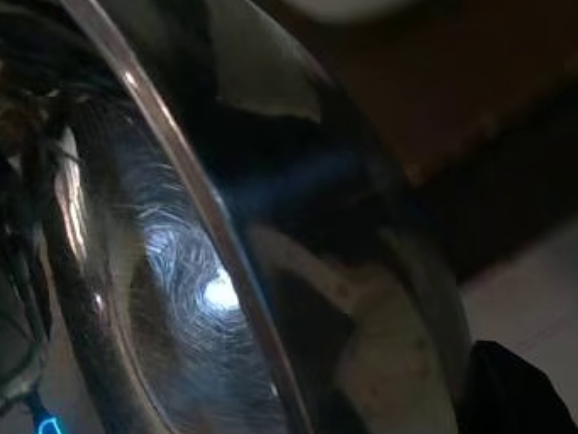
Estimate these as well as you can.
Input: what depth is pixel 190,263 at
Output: 6 inches
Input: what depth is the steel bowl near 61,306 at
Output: 7 inches
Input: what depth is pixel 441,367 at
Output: 3 inches
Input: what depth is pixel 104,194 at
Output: 6 inches
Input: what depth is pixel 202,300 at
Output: 6 inches
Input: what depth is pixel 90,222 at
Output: 6 inches
